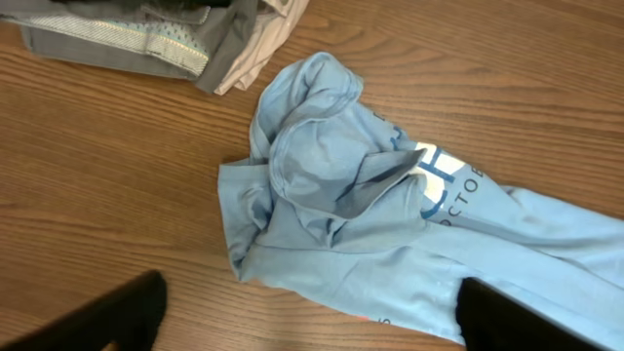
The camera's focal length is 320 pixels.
the light blue T-shirt @ <367, 219> depth along approach from the fingertips: 0.20 m
the light blue T-shirt @ <367, 219> side relative to gripper (left/right): Right
